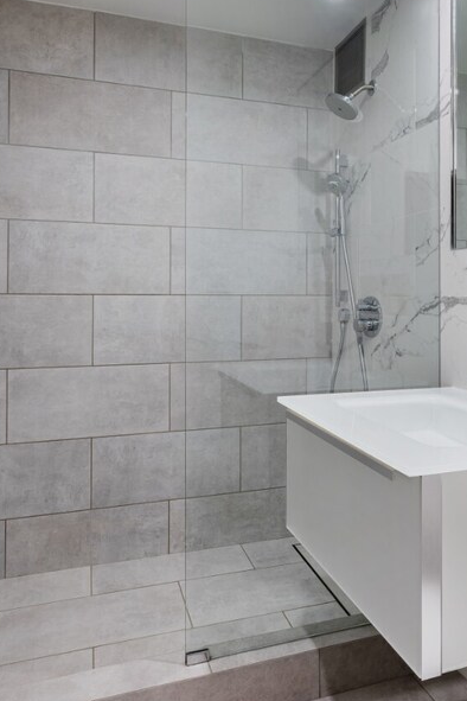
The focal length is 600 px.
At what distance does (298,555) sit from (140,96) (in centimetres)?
195

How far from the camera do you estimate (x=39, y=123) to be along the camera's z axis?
250 cm

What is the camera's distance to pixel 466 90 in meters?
1.85

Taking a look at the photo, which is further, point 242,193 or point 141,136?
point 141,136

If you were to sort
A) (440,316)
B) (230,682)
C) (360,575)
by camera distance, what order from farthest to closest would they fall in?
(440,316) > (230,682) > (360,575)

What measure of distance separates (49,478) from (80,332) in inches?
24.5

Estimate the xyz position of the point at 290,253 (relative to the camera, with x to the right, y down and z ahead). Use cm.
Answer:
(17, -28, 178)

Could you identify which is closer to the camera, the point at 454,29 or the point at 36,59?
the point at 454,29

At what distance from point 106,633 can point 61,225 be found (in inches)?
62.1

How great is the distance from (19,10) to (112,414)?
1644 mm

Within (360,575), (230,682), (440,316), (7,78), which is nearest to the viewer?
(360,575)

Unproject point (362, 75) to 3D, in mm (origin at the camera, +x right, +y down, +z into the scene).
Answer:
(396, -836, 1842)

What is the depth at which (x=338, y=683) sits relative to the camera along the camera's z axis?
5.68 ft

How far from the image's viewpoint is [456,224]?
6.23ft

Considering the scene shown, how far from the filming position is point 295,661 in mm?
1693

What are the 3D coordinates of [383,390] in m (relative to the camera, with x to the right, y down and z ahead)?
(0.47, 0.13, 1.83)

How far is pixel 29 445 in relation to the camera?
8.23 ft

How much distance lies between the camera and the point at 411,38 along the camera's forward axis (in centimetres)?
193

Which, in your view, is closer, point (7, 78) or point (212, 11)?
point (212, 11)

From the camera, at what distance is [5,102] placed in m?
2.48

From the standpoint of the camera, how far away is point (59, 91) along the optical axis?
8.26 ft

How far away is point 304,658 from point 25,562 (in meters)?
1.32

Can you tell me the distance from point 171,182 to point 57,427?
3.76ft
